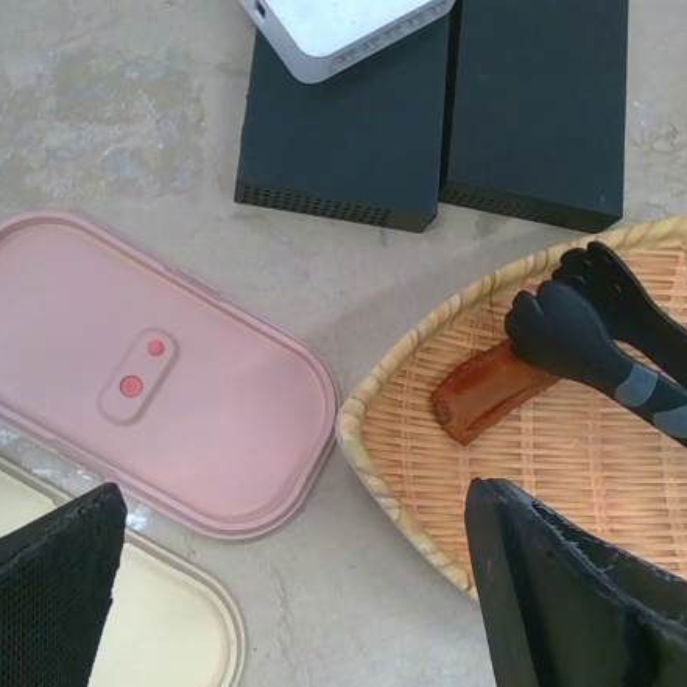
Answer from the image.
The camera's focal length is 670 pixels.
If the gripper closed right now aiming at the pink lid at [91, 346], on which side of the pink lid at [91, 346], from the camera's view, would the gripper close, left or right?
right
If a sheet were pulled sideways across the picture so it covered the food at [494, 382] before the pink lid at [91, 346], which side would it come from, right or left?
right
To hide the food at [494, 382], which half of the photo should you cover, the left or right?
right
